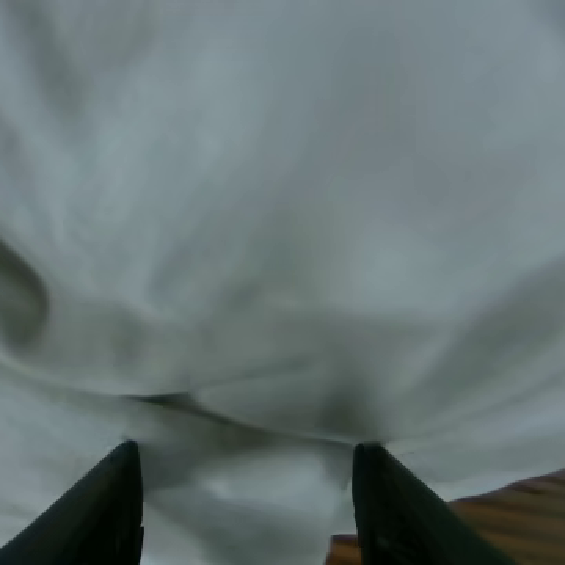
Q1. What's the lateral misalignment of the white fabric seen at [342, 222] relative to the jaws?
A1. For the white fabric seen at [342, 222]: 0.012 m right.

